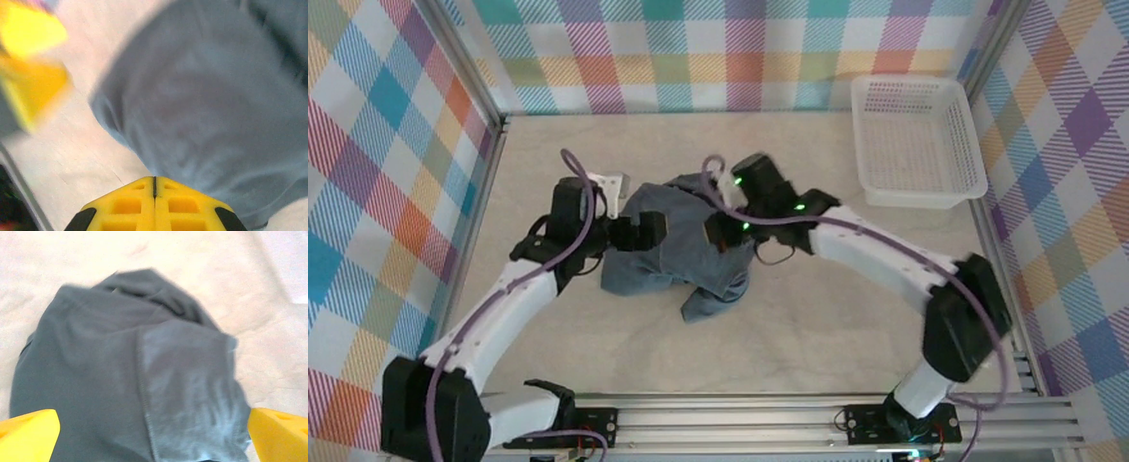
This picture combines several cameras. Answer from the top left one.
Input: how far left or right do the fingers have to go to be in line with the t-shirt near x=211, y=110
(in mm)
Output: From here, 59 mm to the right.
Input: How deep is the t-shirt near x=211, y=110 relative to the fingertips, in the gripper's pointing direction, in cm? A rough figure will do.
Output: Approximately 11 cm.
